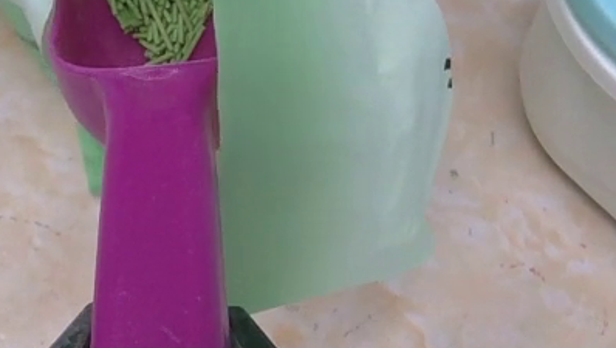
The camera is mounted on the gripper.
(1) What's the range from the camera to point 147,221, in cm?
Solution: About 12.1cm
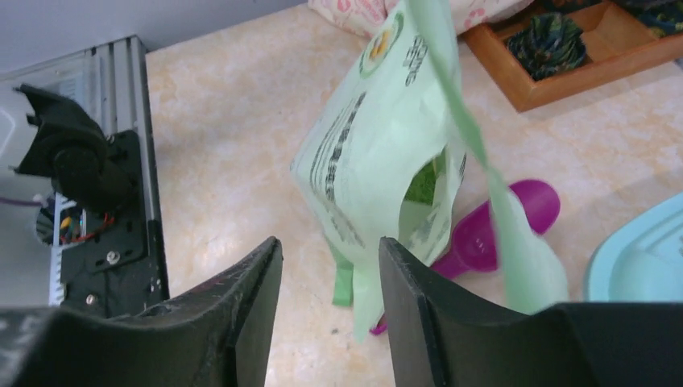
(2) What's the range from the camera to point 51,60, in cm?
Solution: About 58.0cm
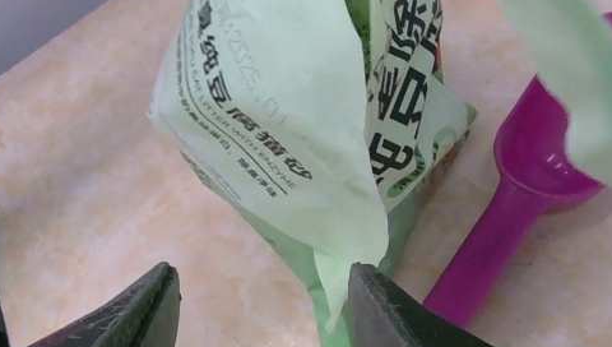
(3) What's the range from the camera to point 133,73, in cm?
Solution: About 51.0cm
